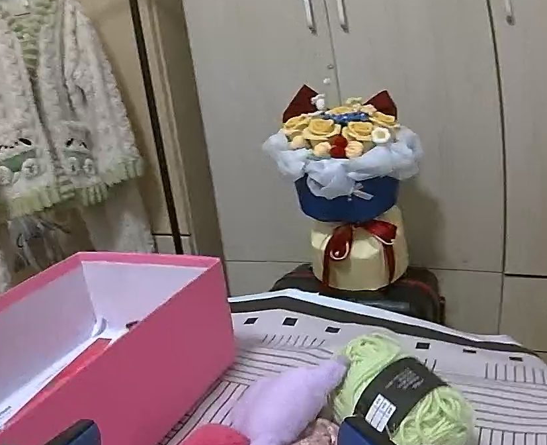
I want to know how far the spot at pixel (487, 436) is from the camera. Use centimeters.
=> 35
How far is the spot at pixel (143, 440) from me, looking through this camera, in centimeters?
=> 35
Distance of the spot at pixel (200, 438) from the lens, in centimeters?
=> 33
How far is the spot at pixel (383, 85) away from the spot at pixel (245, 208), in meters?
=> 0.46
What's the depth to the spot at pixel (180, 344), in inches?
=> 16
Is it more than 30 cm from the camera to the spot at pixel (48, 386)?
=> yep
